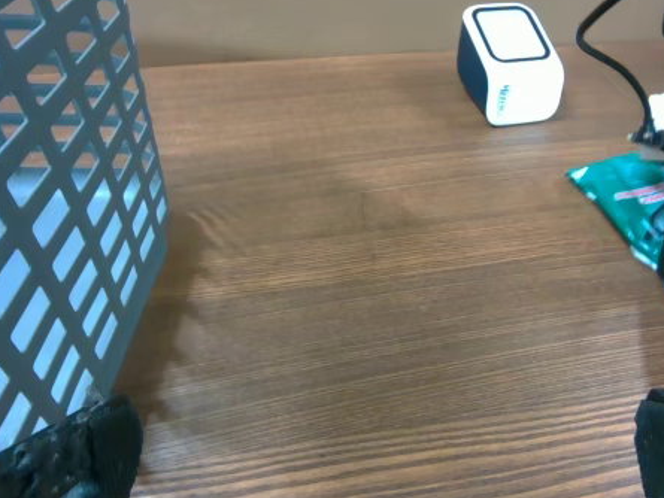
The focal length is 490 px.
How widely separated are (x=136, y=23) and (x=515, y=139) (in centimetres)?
45.6

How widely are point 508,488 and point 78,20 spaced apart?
12.57 inches

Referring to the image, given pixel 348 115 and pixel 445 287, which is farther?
pixel 348 115

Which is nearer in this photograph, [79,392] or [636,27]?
[79,392]

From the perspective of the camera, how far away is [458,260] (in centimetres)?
38.0

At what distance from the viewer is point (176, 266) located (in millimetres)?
388

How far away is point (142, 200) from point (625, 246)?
1.221ft

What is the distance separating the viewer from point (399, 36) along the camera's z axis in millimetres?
626

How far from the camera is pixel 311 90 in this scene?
57.2 cm

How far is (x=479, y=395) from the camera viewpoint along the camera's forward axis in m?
0.299

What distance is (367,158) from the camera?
1.565 ft

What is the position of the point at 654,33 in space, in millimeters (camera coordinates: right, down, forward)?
(471, -316, 650)

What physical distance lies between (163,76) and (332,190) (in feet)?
0.968

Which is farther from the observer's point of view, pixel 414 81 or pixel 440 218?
pixel 414 81

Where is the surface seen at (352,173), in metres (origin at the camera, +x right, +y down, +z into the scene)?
(0.021, -0.071, 0.461)

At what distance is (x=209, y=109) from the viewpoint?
0.546m

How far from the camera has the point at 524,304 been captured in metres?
0.346

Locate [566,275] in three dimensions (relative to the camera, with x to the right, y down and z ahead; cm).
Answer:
(18.5, 2.1, 36.3)

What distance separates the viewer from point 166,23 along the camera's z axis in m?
0.594

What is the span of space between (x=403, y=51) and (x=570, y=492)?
555mm

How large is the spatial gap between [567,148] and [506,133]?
0.065 meters

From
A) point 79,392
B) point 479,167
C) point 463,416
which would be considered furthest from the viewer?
point 479,167

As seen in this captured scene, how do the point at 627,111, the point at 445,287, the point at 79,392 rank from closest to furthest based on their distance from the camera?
the point at 79,392 < the point at 445,287 < the point at 627,111
